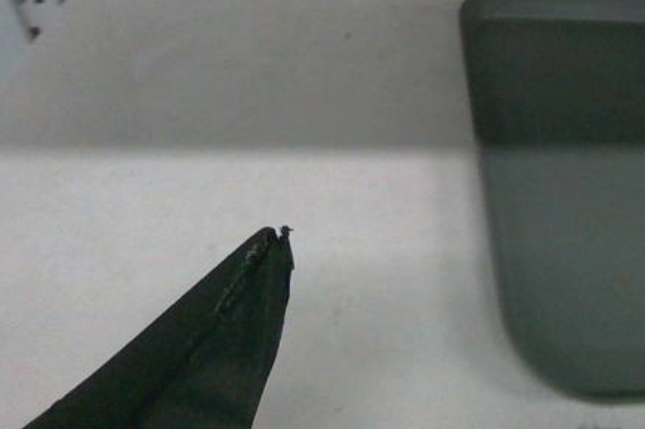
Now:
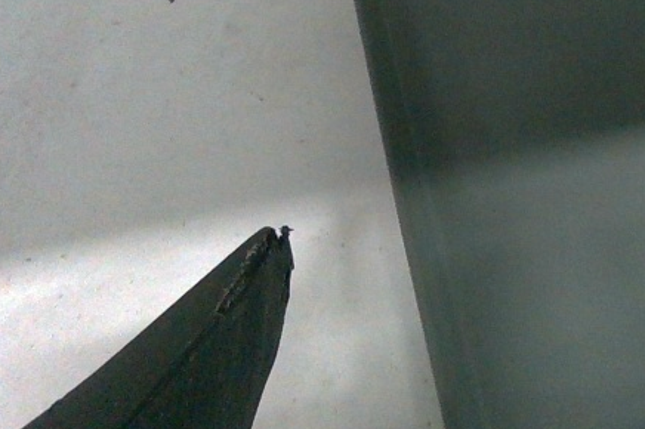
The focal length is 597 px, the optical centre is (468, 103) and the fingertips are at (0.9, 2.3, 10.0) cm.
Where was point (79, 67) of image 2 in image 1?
[295, 62]
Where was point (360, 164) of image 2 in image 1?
[454, 139]
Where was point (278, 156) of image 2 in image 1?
[407, 126]
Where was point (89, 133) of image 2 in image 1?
[301, 97]
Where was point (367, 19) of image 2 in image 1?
[469, 61]
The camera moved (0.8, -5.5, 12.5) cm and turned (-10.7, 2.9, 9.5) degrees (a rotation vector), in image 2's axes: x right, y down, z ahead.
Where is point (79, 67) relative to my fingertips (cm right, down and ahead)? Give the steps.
In image 1: (295, 62)
Lens distortion: small
With the camera's turn undone = (295, 62) rotated by (10.7, -2.9, -9.5) degrees = (243, -20)
Disparity in x = 243 − 79 = 164 px
Pixels from centre = 243 − 468 = -225 px
Depth = (focal length × move right − pixels from centre × move ahead) / disparity = (597 × 0.8 − (-225) × 12.5) / 164 = (477.6 − (-2812.5)) / 164 = 3290.1 / 164 = 20.1 cm
Right of the camera = (x − centre x) × depth / focal length = (79 − 468) × 20.1 / 597 = -13.1 cm
Down from the camera = (y − centre y) × depth / focal length = (67 − 103) × 20.1 / 597 = -1.2 cm
From the fingertips = (right, down, depth) − fingertips = (-13.1, -1.2, 20.1) − (0.9, 2.3, 10.0) = (-14.0, -3.5, 10.1) cm
If I closed now, would that point be between the fingertips? no
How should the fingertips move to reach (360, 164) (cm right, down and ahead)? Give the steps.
In image 1: (454, 139)
Lens distortion: small
With the camera's turn undone = (454, 139) rotated by (10.7, -2.9, -9.5) degrees = (420, 32)
Disparity in y = 32 − 164 = -132 px
Pixels from centre = 32 − 103 = -71 px
Depth = (focal length × move down − pixels from centre × move ahead) / disparity = (597 × (-5.5) − (-71) × 12.5) / (-132) = (-3283.5 − (-887.5)) / (-132) = -2396 / (-132) = 18.2 cm
Right of the camera = (x − centre x) × depth / focal length = (360 − 468) × 18.2 / 597 = -3.3 cm
Down from the camera = (y − centre y) × depth / focal length = (164 − 103) × 18.2 / 597 = 1.9 cm
From the fingertips = (right, down, depth) − fingertips = (-3.3, 1.9, 18.2) − (0.9, 2.3, 10.0) = (-4.2, -0.4, 8.2) cm
If I closed now, would that point be between the fingertips? no
